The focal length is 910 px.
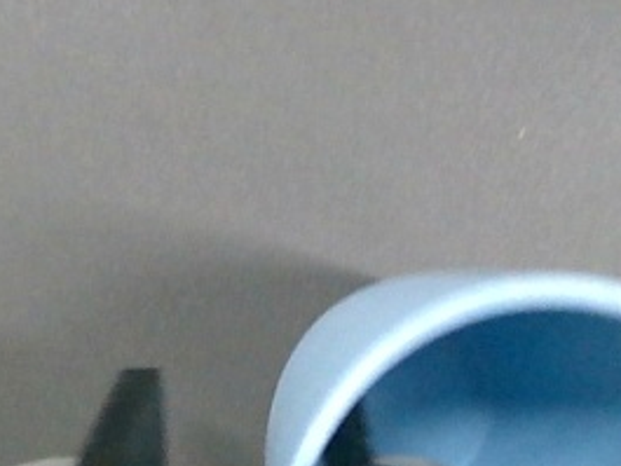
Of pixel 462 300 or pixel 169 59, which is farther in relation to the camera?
pixel 169 59

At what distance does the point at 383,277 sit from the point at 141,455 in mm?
101

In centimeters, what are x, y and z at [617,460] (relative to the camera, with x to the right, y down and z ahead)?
(6.2, 4.5, 19.0)

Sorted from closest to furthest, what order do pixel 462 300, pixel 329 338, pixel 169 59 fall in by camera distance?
pixel 462 300 → pixel 329 338 → pixel 169 59

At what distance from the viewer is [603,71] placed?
23.9 cm

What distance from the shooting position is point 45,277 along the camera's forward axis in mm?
226

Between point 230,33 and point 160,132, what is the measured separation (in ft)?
0.101

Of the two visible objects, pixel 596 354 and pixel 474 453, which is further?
pixel 474 453

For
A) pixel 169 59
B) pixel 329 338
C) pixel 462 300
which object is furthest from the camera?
pixel 169 59

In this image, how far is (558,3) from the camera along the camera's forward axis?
23.7 cm

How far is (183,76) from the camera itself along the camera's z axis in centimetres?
22.7

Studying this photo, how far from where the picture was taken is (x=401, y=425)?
9.08 inches

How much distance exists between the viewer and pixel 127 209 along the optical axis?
0.227 meters

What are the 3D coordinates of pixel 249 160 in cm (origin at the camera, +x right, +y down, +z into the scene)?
(-1.5, -1.9, 23.0)

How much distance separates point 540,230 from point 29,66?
0.450 ft

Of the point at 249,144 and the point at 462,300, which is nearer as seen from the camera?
the point at 462,300

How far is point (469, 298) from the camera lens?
169 mm

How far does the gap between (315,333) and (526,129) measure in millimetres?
78

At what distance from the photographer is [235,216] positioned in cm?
23.0

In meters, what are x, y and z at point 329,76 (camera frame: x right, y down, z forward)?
(0.005, -0.040, 0.231)

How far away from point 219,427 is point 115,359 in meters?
0.031

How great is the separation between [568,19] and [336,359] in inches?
5.00

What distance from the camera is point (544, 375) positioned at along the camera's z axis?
0.213 m
